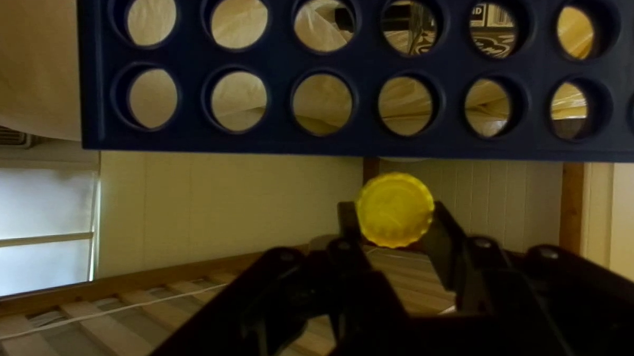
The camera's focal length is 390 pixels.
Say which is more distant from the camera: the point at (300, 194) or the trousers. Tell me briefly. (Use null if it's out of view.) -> null
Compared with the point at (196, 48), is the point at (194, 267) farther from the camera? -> yes
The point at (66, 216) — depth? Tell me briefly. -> Around 1124 mm.
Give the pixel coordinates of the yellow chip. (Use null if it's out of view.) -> (394, 211)
